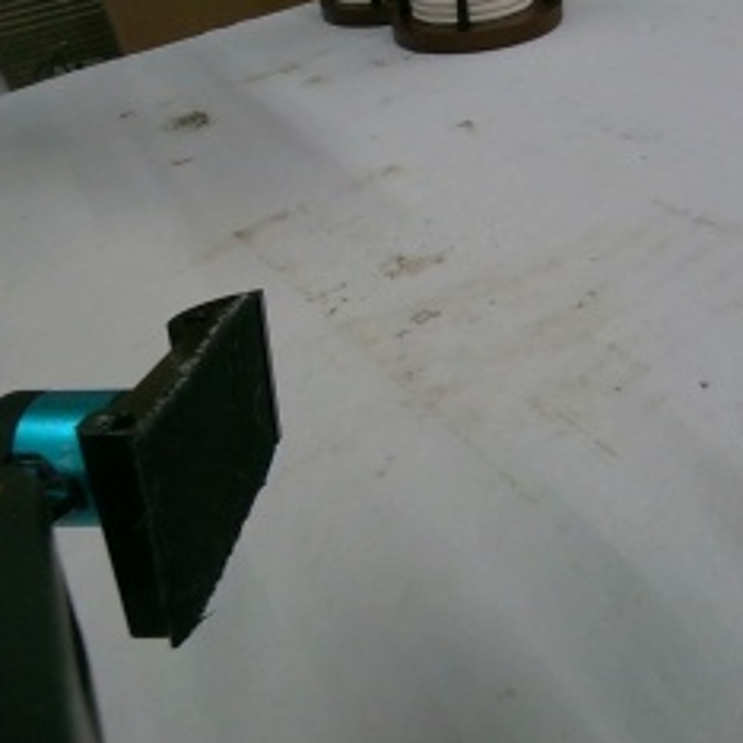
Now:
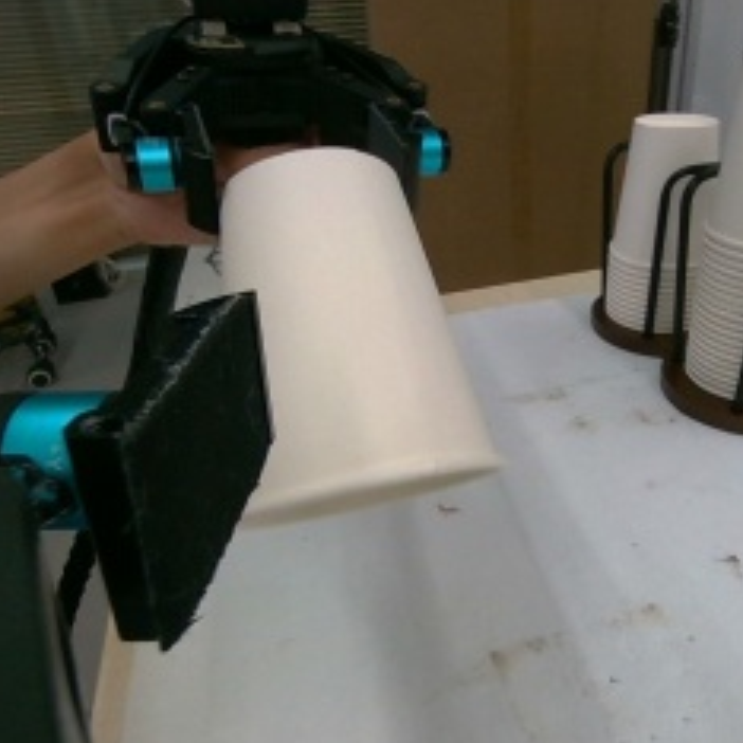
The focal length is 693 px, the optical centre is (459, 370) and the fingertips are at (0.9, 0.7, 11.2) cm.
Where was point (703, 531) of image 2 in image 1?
[439, 113]
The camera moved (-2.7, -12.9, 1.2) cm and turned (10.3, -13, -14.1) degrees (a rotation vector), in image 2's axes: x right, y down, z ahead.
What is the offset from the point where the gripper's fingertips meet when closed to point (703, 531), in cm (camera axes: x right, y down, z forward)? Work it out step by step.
Same point in image 1: (439, 113)
Lens distortion: small
Without the rotation = (439, 113) rotated by (-10.3, 13, 14.1) degrees = (642, 263)
Shift in y = 263 − 531 = -268 px
Pixels from centre = 263 − 370 = -107 px
Depth = (focal length × move down − pixels from centre × move ahead) ÷ shift = (693 × (-12.9) − (-107) × 1.2) ÷ (-268) = (-8939.7 − (-128.4)) ÷ (-268) = -8811.3 ÷ (-268) = 32.9 cm
Right of the camera = (x − centre x) × depth ÷ focal length = (703 − 459) × 32.9 ÷ 693 = 11.6 cm
Down from the camera = (y − centre y) × depth ÷ focal length = (531 − 370) × 32.9 ÷ 693 = 7.6 cm
From the fingertips = (right, down, depth) − fingertips = (11.6, 7.6, 32.9) − (0.9, 0.7, 11.2) = (10.7, 6.9, 21.7) cm
Is that point where the fingertips would close? no
